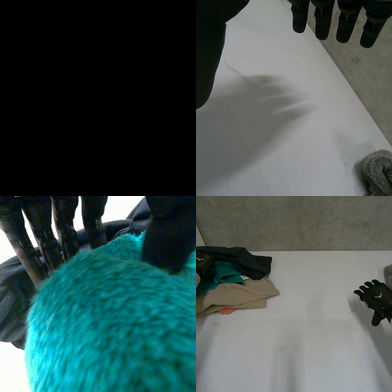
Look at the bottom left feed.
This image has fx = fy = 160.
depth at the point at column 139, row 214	19.1cm
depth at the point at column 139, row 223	19.3cm
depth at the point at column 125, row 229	20.2cm
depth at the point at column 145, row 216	19.2cm
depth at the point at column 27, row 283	17.8cm
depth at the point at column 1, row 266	16.9cm
